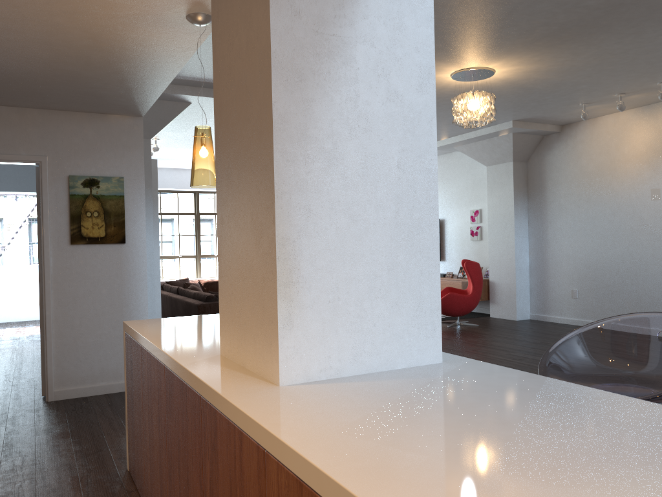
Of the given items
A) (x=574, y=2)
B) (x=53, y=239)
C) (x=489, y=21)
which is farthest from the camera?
(x=53, y=239)

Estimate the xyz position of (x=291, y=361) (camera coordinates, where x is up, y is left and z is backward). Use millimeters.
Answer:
(-335, 116, -1701)

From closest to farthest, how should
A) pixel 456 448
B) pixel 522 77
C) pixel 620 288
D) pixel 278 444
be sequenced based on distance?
pixel 456 448 → pixel 278 444 → pixel 522 77 → pixel 620 288

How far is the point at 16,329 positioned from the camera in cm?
969

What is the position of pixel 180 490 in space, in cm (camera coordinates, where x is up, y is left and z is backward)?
(-89, 56, -211)

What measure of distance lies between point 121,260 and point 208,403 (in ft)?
12.5

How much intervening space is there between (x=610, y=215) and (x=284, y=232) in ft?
24.5

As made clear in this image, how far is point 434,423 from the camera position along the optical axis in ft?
4.26

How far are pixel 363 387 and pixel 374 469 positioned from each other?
23.5 inches

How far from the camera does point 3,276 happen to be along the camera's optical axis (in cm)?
1065

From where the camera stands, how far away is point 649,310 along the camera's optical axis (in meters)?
7.50

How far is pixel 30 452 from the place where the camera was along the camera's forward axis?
144 inches

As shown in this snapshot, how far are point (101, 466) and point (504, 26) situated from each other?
14.1ft

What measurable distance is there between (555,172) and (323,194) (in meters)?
7.89

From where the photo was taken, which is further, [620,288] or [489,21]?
[620,288]

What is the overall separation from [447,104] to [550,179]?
271 cm

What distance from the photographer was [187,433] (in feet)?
6.52

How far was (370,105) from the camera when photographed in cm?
183

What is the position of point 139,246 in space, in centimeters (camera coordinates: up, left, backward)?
(2, 176, -527)

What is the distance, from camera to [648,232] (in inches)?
295

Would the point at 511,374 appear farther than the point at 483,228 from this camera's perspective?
No

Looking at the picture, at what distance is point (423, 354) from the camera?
192 centimetres

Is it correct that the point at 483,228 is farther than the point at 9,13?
Yes
